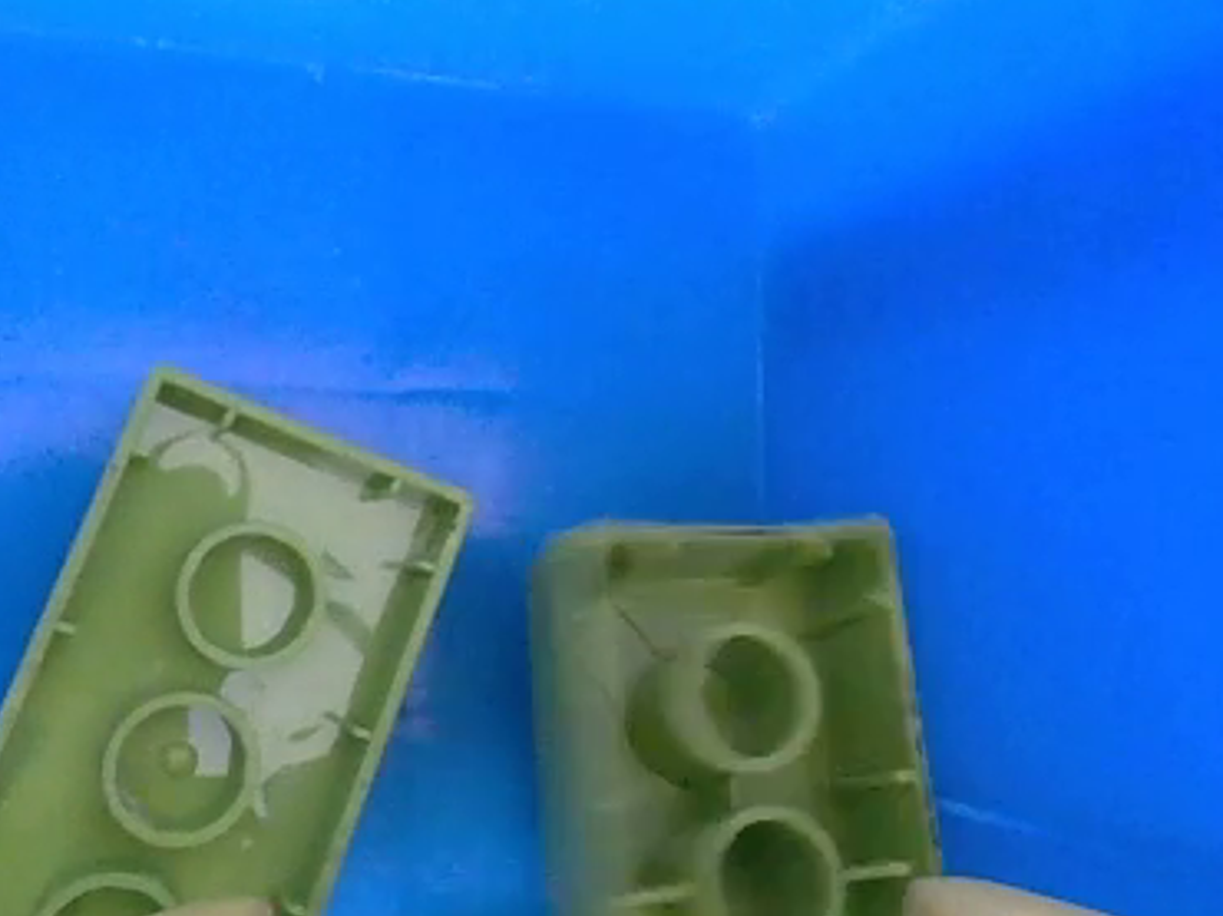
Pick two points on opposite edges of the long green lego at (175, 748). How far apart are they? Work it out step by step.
True span ~ 3.1 cm
Opposite edges: (14, 679), (351, 823)
Span in pixels = sqrt((351 - 14)**2 + (823 - 679)**2) = 366 px
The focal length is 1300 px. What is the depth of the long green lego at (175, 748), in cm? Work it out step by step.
Distance = focal length * true span / span in pixels = 1300 * 3.1 / 366 = 11.0 cm
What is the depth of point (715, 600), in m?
0.121
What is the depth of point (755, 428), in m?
0.143
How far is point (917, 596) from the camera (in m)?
0.118
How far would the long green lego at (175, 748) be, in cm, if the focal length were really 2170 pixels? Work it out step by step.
Distance = focal length * true span / span in pixels = 2170 * 3.1 / 366 = 18.4 cm
